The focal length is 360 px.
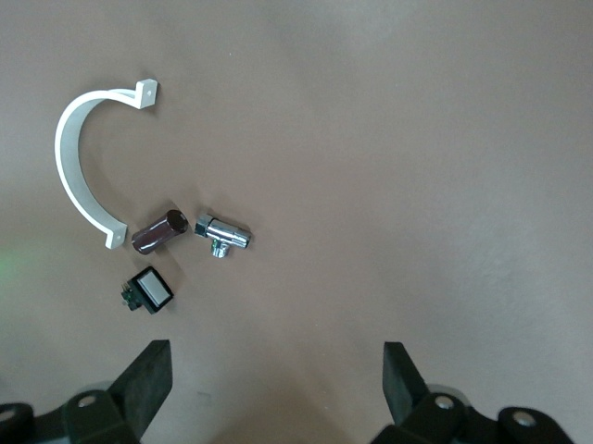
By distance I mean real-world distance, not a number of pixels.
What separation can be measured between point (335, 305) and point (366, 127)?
19.3 centimetres

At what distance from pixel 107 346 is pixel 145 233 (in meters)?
0.225

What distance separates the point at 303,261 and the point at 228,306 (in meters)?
0.116

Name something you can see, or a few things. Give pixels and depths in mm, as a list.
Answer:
- small black switch (148, 289): 425 mm
- white curved clamp (69, 176): 397 mm
- chrome fitting (223, 234): 376 mm

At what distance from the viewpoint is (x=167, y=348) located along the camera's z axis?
148 millimetres

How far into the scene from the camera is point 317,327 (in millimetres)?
413

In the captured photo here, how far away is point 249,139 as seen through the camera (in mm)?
348

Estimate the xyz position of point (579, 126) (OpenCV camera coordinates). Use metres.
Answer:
(0.222, -0.079, 0.282)

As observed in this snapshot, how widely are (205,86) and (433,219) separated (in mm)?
249

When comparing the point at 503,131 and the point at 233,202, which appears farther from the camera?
the point at 233,202

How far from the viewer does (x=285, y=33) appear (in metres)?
0.306

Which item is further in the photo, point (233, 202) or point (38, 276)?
point (38, 276)

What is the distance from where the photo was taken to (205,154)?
36.4cm

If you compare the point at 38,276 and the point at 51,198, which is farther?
the point at 38,276

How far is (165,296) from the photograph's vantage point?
43.6 cm

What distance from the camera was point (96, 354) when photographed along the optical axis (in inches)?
20.33

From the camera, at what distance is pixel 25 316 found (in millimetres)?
521

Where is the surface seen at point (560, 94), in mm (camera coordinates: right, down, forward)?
(203, -102, 277)
